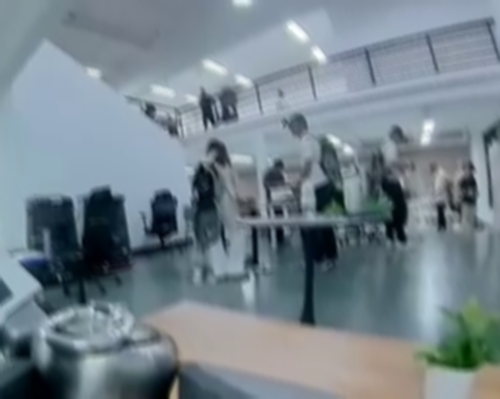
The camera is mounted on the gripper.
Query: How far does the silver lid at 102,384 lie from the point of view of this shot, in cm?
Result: 6.2 cm
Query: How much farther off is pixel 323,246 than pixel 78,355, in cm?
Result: 369.0 cm
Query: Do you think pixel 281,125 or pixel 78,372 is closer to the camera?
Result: Pixel 78,372
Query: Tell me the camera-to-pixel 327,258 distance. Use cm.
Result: 379.8 cm
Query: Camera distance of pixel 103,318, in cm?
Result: 7.8 cm
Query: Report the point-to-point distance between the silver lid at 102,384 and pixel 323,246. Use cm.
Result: 383.5 cm
